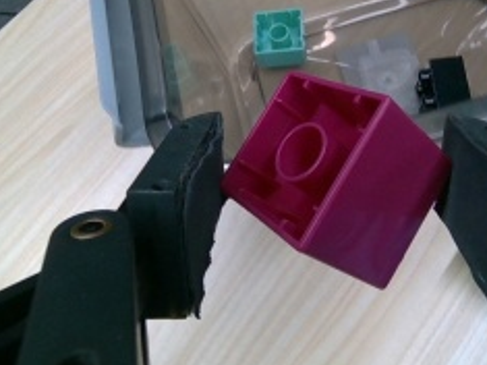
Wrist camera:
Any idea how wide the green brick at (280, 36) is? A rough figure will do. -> ~3 cm
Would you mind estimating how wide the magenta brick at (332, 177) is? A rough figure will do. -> ~4 cm
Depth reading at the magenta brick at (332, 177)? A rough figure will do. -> ~9 cm
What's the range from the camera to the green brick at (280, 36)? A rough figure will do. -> ~30 cm
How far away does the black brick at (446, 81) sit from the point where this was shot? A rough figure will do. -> ~26 cm
